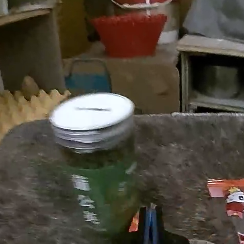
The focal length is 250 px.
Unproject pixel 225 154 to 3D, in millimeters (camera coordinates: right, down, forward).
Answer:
(136, 40, 304)

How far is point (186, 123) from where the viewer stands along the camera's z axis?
368 millimetres

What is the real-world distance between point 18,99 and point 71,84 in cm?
17.3

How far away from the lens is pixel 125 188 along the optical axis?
0.179 meters

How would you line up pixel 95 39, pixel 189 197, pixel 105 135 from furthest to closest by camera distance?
pixel 95 39 → pixel 189 197 → pixel 105 135

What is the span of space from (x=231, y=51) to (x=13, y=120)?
643mm

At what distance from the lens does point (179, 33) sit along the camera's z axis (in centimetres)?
93.8

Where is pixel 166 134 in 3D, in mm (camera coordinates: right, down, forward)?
(64, 17, 353)

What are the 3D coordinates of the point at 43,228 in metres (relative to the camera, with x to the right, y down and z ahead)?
(-0.083, 0.107, 0.230)

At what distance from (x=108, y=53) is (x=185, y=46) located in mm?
239

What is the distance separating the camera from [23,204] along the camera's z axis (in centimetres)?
26.2

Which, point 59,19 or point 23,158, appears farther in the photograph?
point 59,19

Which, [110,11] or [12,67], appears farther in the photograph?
[110,11]

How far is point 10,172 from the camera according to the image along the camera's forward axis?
12.47 inches

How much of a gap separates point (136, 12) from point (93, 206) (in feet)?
2.668

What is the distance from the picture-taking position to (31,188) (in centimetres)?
28.6

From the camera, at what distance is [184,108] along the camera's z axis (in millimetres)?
793

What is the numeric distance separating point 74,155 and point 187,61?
0.654 m

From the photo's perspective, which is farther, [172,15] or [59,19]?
[172,15]

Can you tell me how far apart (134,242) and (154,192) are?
0.180 metres

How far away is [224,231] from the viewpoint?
0.677 feet

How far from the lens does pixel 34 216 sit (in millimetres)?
246

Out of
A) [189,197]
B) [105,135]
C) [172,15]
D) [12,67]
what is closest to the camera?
[105,135]
